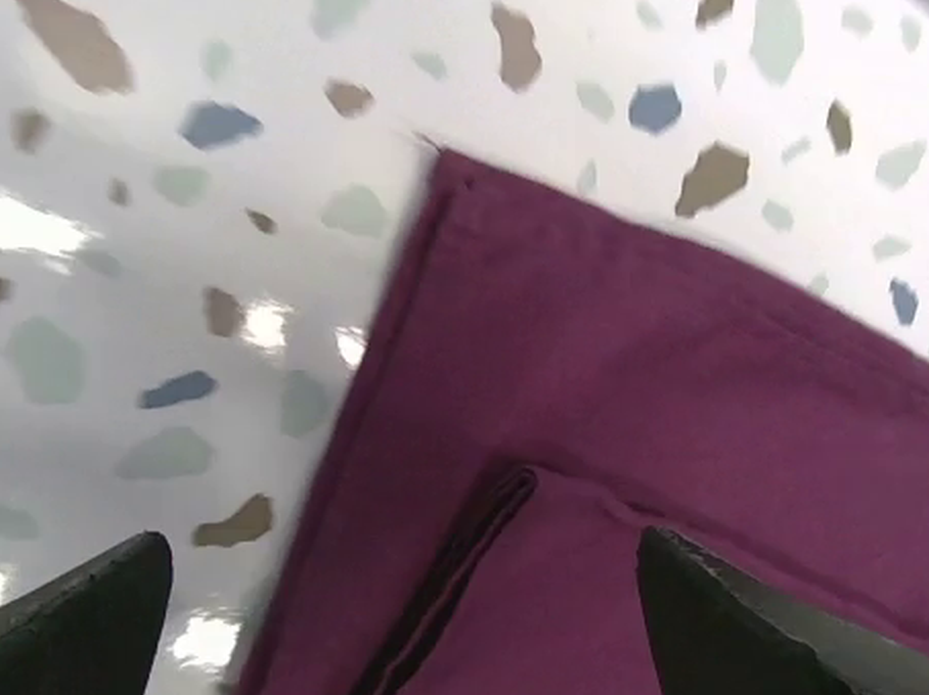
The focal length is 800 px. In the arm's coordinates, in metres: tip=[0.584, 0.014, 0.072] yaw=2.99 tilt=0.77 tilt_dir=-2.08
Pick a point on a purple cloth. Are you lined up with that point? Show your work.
Purple cloth: at (692, 397)
Where the gripper would land if it went straight down: (351, 488)
Error right in the picture ≈ 0.094 m
Error up in the picture ≈ 0.019 m
Picture right, in the arm's axes = (cos(yaw), sin(yaw)) = (cos(2.99), sin(2.99)) = (-0.989, 0.151)
Picture up, in the arm's axes = (-sin(yaw), cos(yaw)) = (-0.151, -0.989)
Move = error right × picture right + error up × picture up = 0.094 × (-0.989, 0.151) + 0.019 × (-0.151, -0.989) = (-0.096, -0.005) m
Goal = tip + move = (0.584, 0.014) + (-0.096, -0.005) = (0.488, 0.009) m
Distance to move = √((-0.096)² + (-0.005)²) = 0.096 m
Lined up (within 0.02 m)? 0.096 ≥ 0.02, so no
